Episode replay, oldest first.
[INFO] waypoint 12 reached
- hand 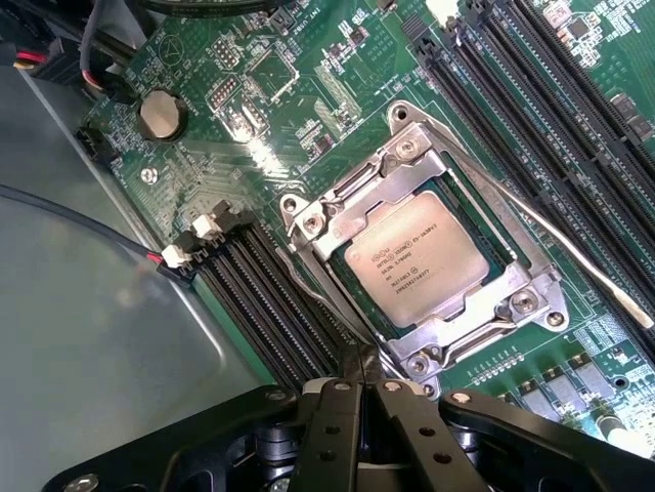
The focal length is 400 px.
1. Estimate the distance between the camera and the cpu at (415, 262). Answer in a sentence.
From the viewpoint of this photo, the cpu at (415, 262) is 15.0 centimetres away.
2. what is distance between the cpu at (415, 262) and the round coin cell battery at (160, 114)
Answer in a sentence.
The straight-line distance between the cpu at (415, 262) and the round coin cell battery at (160, 114) is 12.4 centimetres.
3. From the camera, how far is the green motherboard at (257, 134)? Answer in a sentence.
The z-distance from the camera to the green motherboard at (257, 134) is 16.7 centimetres.
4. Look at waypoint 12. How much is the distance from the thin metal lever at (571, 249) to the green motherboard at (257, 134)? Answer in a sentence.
A straight line from the thin metal lever at (571, 249) to the green motherboard at (257, 134) would be 12.6 centimetres long.
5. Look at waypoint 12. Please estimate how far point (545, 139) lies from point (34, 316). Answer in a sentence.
In the real scene, point (545, 139) and point (34, 316) are separated by 17.5 centimetres, point to point.
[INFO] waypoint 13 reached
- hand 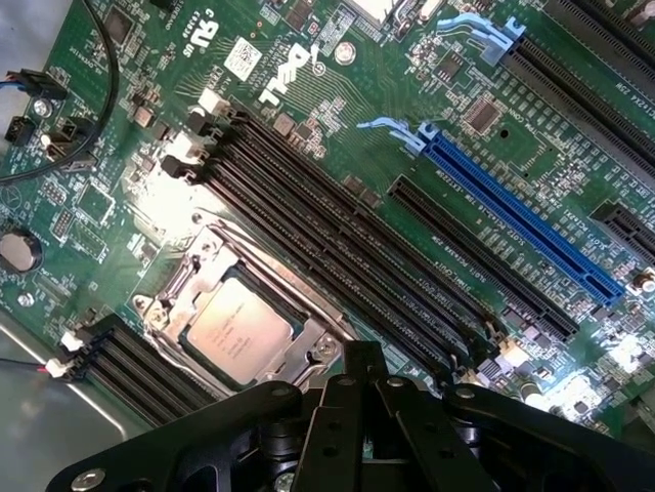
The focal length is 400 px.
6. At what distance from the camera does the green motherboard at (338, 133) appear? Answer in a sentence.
The green motherboard at (338, 133) sits 16.1 centimetres from the camera.
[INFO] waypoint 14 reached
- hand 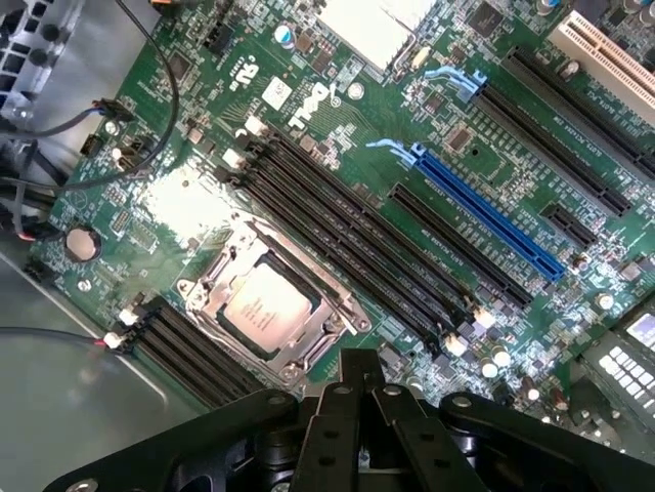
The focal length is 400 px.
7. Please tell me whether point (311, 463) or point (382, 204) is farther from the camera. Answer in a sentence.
Of point (311, 463) and point (382, 204), the one farther from the camera is point (382, 204).
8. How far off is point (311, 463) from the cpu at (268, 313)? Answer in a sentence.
The cpu at (268, 313) and point (311, 463) are 15.6 centimetres apart.
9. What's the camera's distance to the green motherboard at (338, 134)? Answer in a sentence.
The depth of the green motherboard at (338, 134) is 20.9 centimetres.
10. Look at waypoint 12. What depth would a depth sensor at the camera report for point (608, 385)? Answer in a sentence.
Seen from the camera, point (608, 385) lies at a depth of 14.3 centimetres.
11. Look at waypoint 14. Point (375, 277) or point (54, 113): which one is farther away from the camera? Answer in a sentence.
Of the pair point (375, 277) and point (54, 113), the one farther out is point (54, 113).
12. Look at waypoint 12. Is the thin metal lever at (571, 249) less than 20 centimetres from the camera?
yes
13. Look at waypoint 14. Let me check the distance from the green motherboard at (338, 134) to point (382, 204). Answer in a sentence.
Taking depth into account, the green motherboard at (338, 134) and point (382, 204) are 4.3 centimetres apart.
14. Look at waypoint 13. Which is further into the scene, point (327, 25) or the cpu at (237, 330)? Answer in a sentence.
Depth comparison of point (327, 25) and the cpu at (237, 330): the farther is the cpu at (237, 330).
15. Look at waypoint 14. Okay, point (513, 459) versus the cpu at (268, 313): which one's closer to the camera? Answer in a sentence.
Out of point (513, 459) and the cpu at (268, 313), closest to the camera is point (513, 459).
